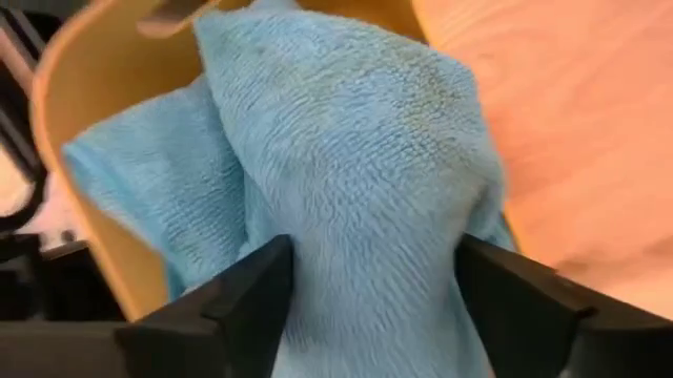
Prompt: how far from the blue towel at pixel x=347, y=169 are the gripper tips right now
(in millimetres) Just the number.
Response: 33

